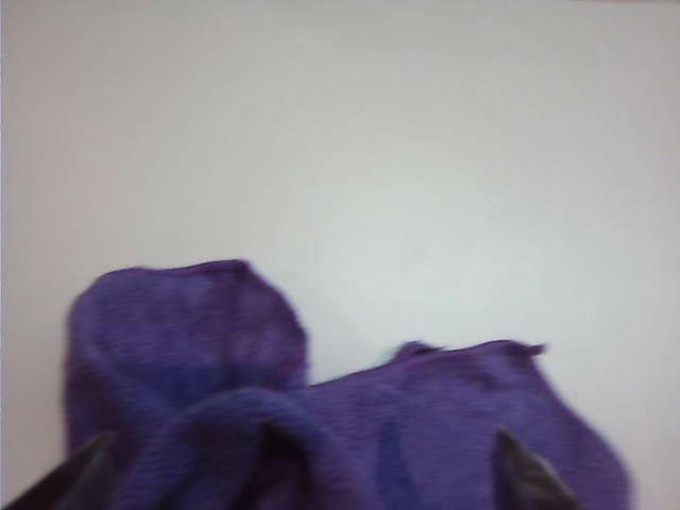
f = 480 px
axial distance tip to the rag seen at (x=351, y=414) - 5.2 centimetres.
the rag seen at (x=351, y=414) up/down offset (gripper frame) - 4.6 centimetres down.
